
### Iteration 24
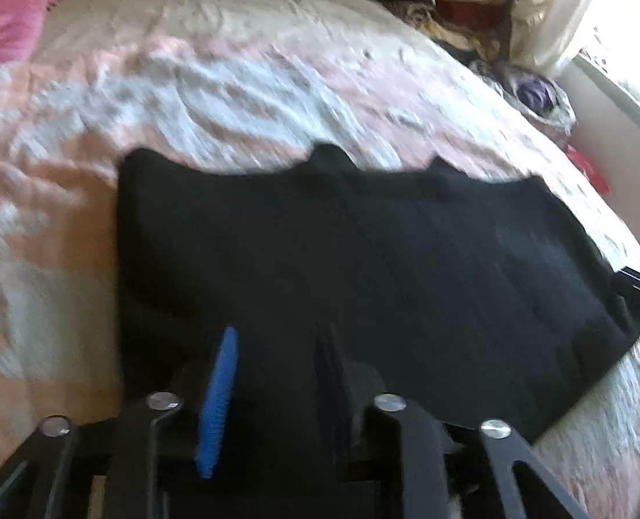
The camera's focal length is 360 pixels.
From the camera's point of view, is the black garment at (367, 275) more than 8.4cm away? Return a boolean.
True
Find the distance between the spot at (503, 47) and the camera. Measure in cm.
The camera sees the spot at (503, 47) at a depth of 144.7cm.
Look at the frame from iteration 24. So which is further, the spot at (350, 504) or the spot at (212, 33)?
As for the spot at (350, 504) and the spot at (212, 33), the farther away is the spot at (212, 33).
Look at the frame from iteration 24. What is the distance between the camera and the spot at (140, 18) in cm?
From where the picture was taken, the spot at (140, 18) is about 50.5cm away.

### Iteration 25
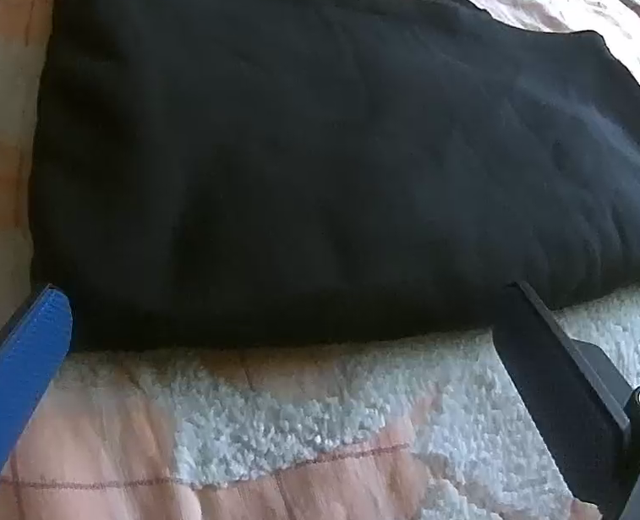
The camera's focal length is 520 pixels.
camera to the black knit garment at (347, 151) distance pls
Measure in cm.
The black knit garment at (347, 151) is at a depth of 20.7cm.
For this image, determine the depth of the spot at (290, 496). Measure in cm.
The distance from the camera to the spot at (290, 496) is 15.2cm.

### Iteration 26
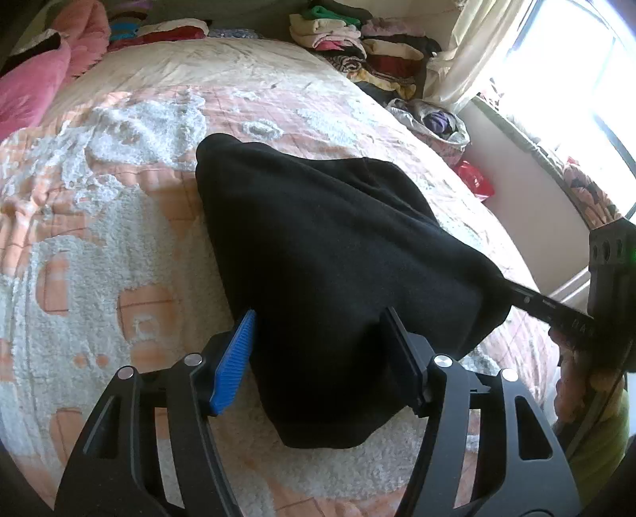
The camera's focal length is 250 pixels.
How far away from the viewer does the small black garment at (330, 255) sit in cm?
The small black garment at (330, 255) has a depth from the camera of 13.6cm.
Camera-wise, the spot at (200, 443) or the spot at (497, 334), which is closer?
Depth-wise, of the spot at (200, 443) and the spot at (497, 334), the nearer is the spot at (200, 443).
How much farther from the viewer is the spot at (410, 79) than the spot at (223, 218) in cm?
Relative to the spot at (223, 218), the spot at (410, 79) is further back by 118.8cm.

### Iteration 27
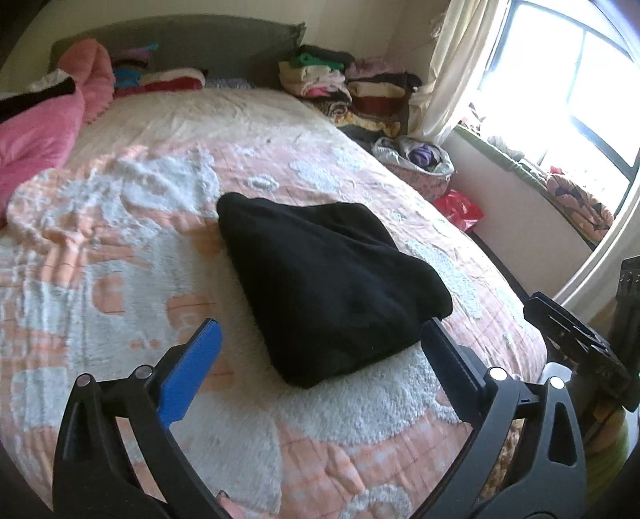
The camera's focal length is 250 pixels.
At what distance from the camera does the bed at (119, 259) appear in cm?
The bed at (119, 259) sits 22.3cm from the camera.
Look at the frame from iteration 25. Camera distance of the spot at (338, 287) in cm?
The z-distance from the camera to the spot at (338, 287) is 16.6cm.
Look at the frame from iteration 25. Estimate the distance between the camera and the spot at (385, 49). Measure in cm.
From where the picture was taken, the spot at (385, 49) is about 27.3cm away.
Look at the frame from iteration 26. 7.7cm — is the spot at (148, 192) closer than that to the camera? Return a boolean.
False
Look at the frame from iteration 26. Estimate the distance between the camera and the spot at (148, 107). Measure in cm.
The spot at (148, 107) appears at a camera distance of 28.1cm.
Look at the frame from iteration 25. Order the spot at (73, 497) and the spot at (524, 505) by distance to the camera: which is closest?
From the camera's viewpoint, the closer of the spot at (73, 497) and the spot at (524, 505) is the spot at (73, 497).
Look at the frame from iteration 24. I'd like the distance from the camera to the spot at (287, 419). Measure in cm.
The camera sees the spot at (287, 419) at a depth of 13.5cm.
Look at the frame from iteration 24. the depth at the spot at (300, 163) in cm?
The range from the camera to the spot at (300, 163) is 25.0cm.
